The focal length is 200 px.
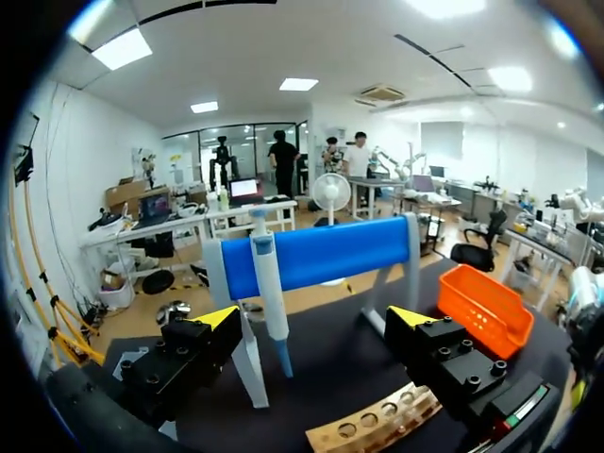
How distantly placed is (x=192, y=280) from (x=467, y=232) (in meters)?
4.27

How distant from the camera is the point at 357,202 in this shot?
388.7cm

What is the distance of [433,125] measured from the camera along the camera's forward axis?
440.9 cm

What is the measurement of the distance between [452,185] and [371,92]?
3.10 meters

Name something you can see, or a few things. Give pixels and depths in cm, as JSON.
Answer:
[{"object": "white pipette", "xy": [269, 283], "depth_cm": 19.5}, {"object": "blue stand", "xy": [322, 253], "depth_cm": 24.4}]

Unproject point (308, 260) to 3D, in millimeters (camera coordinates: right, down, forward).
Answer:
(-4, 28, 239)

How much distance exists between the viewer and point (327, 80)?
274.9 cm

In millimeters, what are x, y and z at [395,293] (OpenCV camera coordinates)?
(236, 163, 515)

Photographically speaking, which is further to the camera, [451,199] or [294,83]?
[294,83]

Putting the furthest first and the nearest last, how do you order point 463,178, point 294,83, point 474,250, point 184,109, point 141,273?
1. point 463,178
2. point 184,109
3. point 294,83
4. point 141,273
5. point 474,250

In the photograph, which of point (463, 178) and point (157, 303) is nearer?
point (157, 303)

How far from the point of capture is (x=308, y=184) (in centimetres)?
565.0

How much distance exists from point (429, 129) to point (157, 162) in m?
7.58

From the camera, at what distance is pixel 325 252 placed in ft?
0.80

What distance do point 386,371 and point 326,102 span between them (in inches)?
200.75

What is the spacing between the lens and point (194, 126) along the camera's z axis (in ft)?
13.96

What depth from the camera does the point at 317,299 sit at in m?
1.67

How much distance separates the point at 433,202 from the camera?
5.642 feet
